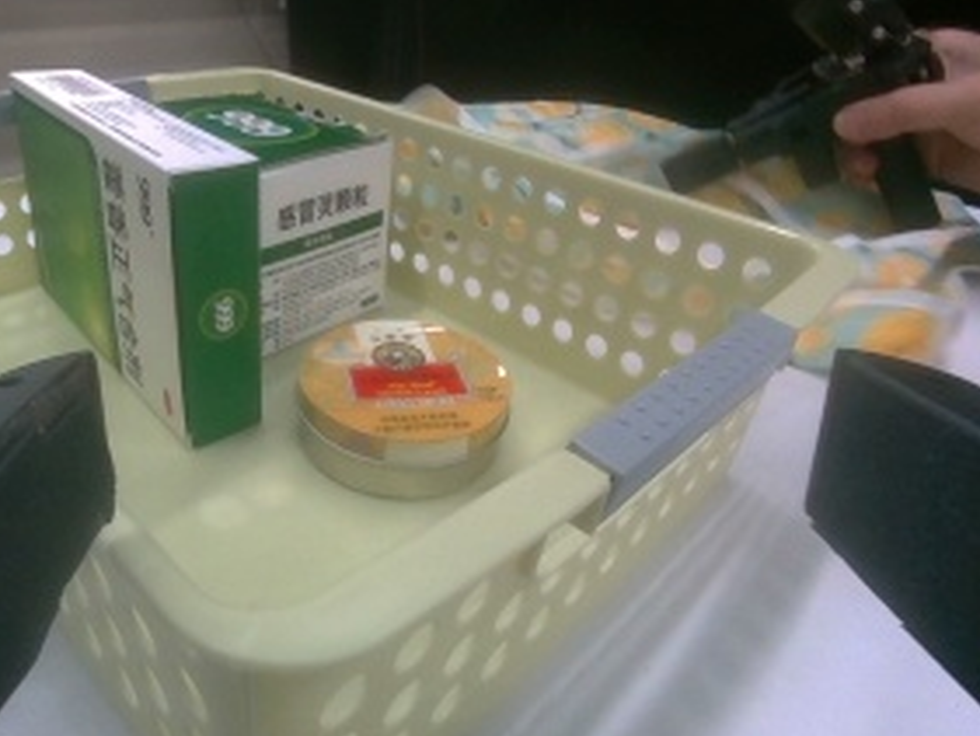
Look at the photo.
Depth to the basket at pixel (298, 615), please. 0.096 metres
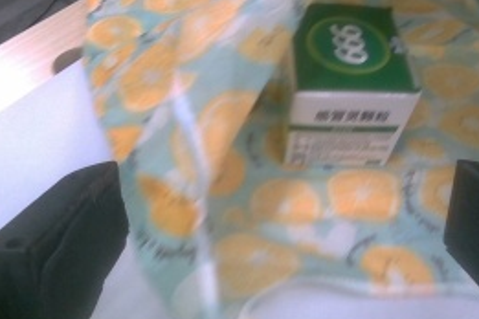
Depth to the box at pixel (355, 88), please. 0.232 metres
